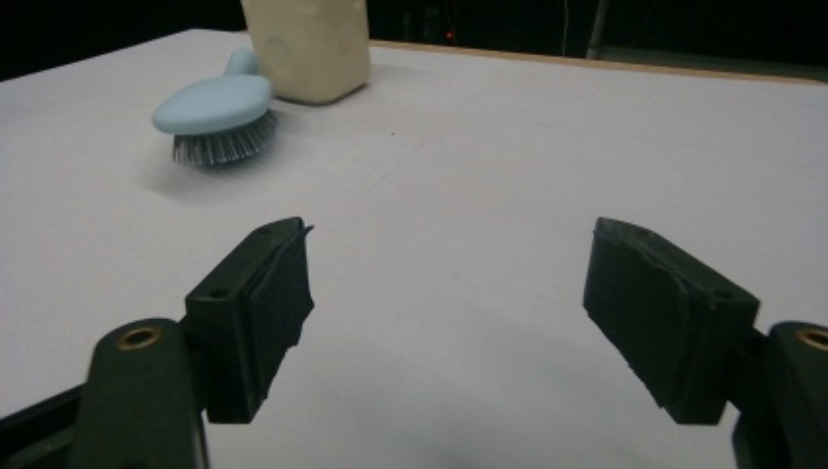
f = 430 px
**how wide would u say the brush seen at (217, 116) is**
My estimate is 3.1 inches.

